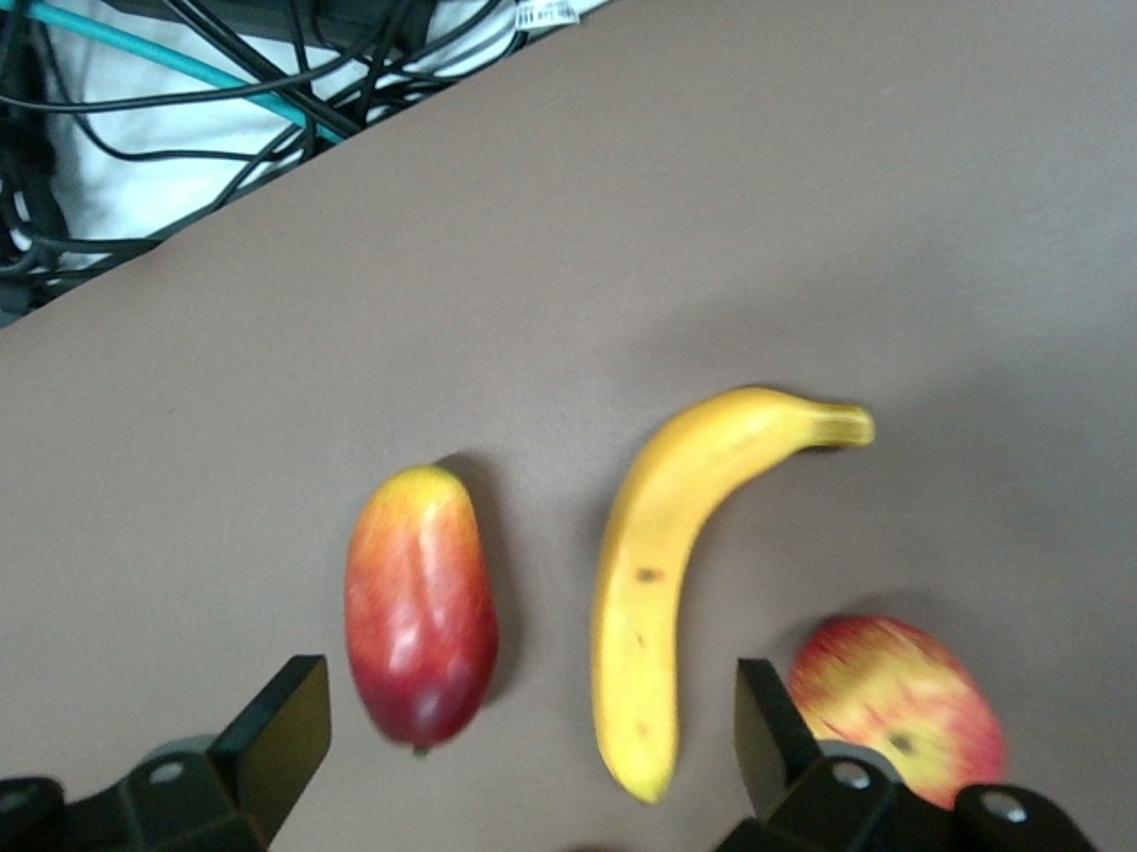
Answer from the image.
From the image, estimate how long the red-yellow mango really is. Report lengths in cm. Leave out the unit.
11.3
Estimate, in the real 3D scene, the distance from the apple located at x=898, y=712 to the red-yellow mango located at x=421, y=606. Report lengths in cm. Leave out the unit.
18.2
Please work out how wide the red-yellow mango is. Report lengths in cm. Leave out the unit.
6.5
